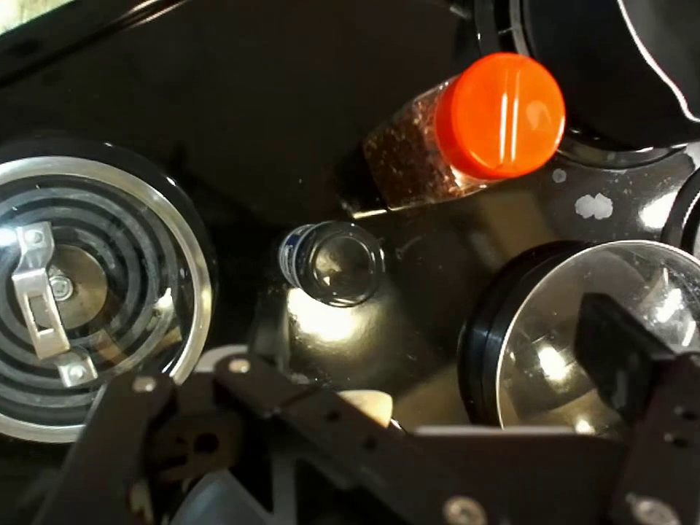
How far away from the viewer does the point at column 407, row 257 sit? A rough figure will do.
39 centimeters
How far away from the viewer does the point at column 689, row 394 sit? A rough figure will do.
10 centimeters
How far away from the viewer does the point at column 273, row 203 sit? A rough figure will do.
37 centimeters
How far away from the viewer does the point at column 289, row 145 sit? A rough figure will do.
37 centimeters
How far away from the viewer does the point at column 421, row 119 sit? A rough figure will do.
27 centimeters
How far away from the viewer does the point at column 399, row 333 sit? A rough figure will do.
39 centimeters
